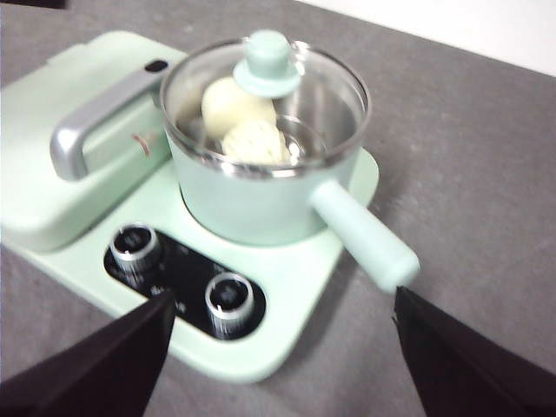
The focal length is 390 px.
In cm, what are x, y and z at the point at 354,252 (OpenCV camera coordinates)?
(4.4, 2.9, 25.2)

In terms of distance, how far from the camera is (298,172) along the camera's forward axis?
25.5cm

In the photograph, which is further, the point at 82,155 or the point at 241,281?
the point at 82,155

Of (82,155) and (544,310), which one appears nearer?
(82,155)

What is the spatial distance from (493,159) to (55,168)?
1.526ft

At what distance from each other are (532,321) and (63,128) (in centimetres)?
41.7

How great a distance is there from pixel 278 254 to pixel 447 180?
0.249m

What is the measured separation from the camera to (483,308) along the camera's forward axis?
1.159 feet

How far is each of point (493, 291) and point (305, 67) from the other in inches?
10.49

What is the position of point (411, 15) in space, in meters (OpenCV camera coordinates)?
(0.210, -0.320, 0.655)

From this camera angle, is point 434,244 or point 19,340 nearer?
point 19,340

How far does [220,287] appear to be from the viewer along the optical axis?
0.889ft

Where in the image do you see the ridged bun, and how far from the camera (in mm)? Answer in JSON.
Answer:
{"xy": [254, 142], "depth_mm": 298}

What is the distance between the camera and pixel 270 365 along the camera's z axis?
10.17 inches

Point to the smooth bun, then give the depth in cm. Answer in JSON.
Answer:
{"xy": [230, 103], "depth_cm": 32.2}

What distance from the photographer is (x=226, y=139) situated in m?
0.310

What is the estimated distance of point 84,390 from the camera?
77 mm

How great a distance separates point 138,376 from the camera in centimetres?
9.8

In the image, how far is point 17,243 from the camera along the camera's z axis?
0.291 meters
